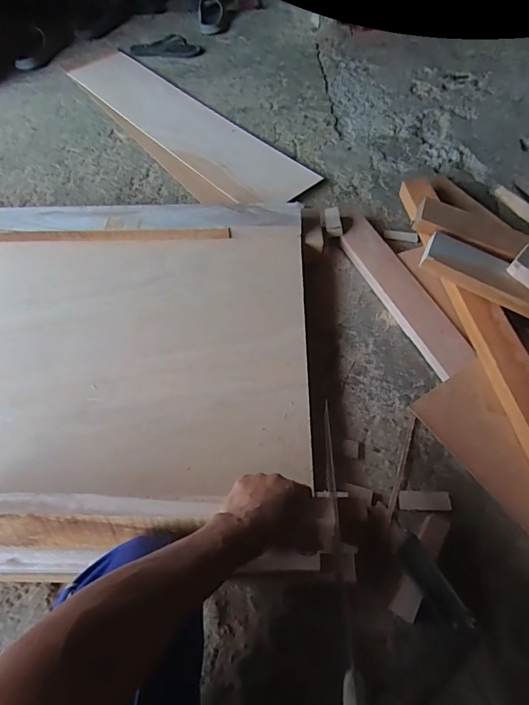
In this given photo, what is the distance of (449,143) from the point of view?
1.220 m

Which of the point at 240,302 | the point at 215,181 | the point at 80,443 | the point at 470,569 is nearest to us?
the point at 470,569

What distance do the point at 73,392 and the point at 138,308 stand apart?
207mm

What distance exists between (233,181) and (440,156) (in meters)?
0.586

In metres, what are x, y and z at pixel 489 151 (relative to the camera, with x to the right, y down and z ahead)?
(0.634, -0.568, 1.189)

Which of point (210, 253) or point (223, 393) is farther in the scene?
point (210, 253)

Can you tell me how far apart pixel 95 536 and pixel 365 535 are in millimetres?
388

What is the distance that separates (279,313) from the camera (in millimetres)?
833

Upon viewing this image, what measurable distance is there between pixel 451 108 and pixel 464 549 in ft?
4.238

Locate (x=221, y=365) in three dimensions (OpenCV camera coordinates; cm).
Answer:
(-8.1, 2.5, 79.2)

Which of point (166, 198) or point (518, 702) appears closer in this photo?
point (518, 702)

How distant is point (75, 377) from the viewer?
0.773 m

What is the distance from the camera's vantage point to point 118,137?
1.282 metres

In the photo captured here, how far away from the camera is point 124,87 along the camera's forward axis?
1.448 metres

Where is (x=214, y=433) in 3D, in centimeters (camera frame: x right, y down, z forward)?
(-8.3, 13.3, 69.7)

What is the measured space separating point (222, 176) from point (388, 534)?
0.971m

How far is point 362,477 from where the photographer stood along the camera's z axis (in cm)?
69.3

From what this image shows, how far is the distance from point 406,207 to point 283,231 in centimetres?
33.0

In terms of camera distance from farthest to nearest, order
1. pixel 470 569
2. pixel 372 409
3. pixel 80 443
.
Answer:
pixel 372 409 > pixel 80 443 > pixel 470 569

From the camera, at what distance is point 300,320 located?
810mm

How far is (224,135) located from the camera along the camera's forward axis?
1.271 metres

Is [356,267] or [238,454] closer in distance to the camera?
[238,454]

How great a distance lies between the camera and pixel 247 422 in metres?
0.707
